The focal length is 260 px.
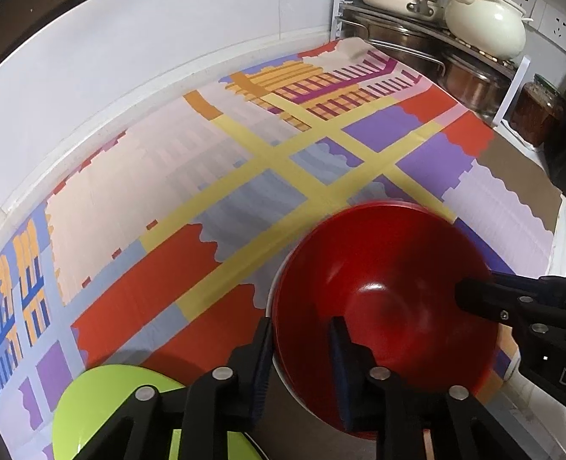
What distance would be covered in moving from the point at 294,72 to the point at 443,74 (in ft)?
0.93

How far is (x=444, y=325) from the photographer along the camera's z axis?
0.13 m

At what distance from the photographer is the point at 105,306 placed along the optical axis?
0.20 meters

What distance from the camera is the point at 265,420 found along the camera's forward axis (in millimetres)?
148

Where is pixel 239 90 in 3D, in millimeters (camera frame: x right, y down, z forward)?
(-71, -220, 367)

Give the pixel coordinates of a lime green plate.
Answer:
[105, 412]

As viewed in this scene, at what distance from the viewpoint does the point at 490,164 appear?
27.8cm

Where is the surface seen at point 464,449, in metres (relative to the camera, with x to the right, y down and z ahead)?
(0.043, 0.051, 0.034)

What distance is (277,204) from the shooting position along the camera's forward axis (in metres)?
0.25

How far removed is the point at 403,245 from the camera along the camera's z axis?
0.14 meters

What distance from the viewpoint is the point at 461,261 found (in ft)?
0.40

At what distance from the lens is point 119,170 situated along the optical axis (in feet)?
0.95

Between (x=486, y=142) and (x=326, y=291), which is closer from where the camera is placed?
(x=326, y=291)

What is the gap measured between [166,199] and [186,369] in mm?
172

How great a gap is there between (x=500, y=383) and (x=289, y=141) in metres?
0.34

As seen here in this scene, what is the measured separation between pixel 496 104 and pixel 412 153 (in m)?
0.29

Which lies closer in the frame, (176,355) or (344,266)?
(344,266)

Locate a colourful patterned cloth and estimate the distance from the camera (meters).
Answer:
[263, 173], 0.268 meters

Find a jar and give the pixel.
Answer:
[535, 109]

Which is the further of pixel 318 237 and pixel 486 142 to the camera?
pixel 486 142

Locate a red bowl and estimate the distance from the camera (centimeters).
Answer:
(386, 309), 15.2 centimeters
